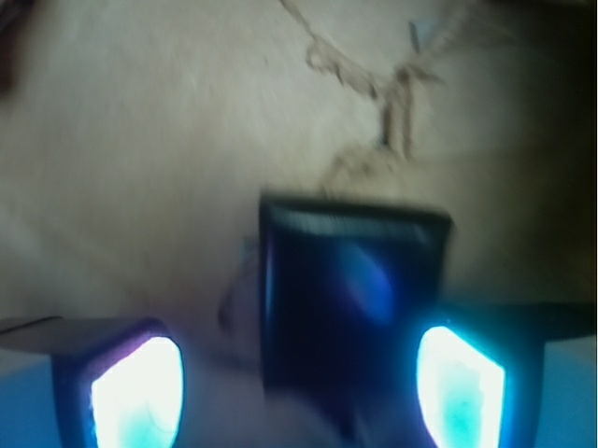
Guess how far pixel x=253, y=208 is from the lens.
Approx. 9.0 centimeters
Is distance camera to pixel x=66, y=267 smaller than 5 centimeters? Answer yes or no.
No
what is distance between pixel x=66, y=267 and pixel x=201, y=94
Approx. 6.6 centimeters
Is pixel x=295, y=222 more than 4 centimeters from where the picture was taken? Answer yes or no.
Yes
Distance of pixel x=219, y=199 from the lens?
Approx. 8.9 centimeters
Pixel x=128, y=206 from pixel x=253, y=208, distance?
Approx. 3.7 centimeters
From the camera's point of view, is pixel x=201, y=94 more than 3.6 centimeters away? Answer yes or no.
Yes
